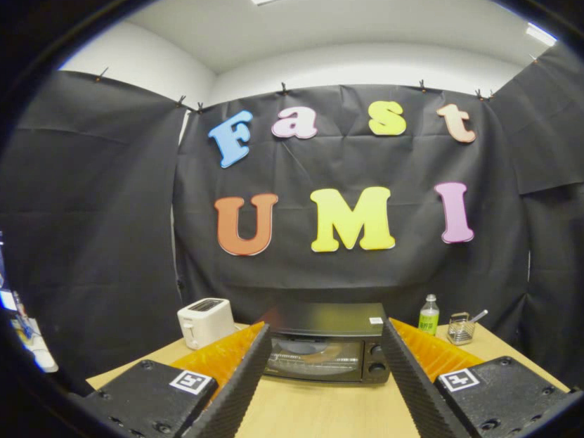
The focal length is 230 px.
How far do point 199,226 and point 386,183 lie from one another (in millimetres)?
880

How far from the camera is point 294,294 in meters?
0.882

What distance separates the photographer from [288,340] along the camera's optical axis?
41.7 cm

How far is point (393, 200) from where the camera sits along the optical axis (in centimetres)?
89.2

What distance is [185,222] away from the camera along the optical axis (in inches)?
41.52

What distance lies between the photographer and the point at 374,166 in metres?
0.948

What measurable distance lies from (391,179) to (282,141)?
553 mm

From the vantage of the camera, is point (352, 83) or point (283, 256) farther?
point (352, 83)

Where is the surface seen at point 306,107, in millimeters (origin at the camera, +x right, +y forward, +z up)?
(50, 1092, 681)

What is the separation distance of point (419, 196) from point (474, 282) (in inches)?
19.89

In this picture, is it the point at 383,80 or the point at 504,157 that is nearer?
the point at 504,157

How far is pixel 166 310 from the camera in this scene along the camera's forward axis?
892 mm

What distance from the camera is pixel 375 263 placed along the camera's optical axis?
0.837 m

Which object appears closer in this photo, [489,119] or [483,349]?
[483,349]

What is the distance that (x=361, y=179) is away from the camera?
3.113ft

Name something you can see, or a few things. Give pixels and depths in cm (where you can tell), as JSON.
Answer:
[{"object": "wooden table", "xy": [328, 428]}, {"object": "wire basket", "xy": [460, 328]}, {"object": "black toaster oven", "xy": [327, 344], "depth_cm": 39.4}, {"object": "white toaster", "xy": [206, 321], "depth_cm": 59.6}, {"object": "small green-labelled bottle", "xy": [429, 316], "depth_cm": 50.9}]

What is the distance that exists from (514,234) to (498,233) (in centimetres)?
9.6

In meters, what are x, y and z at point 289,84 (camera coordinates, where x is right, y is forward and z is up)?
(-0.058, 1.213, 0.980)
